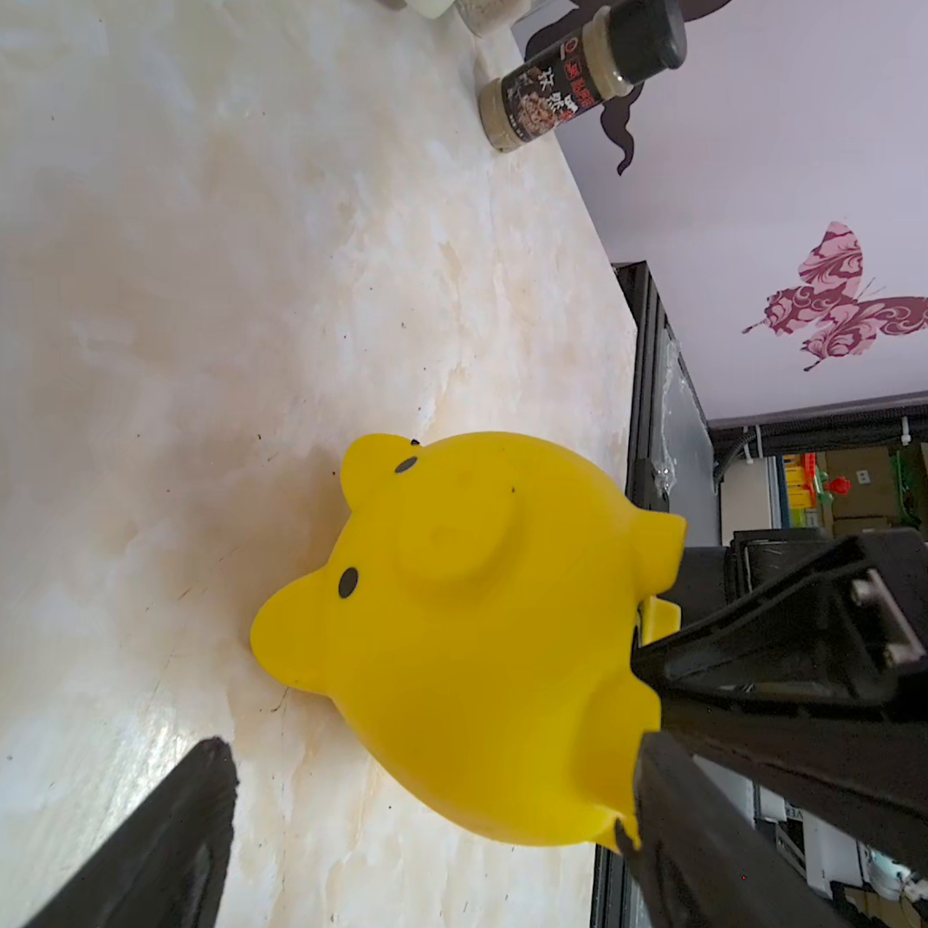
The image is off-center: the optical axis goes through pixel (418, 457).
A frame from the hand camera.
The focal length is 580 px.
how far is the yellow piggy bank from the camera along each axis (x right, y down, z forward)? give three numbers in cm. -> (0.8, 4.2, 14.0)
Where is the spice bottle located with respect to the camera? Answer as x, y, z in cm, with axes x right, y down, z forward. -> (8.7, -18.4, 30.5)
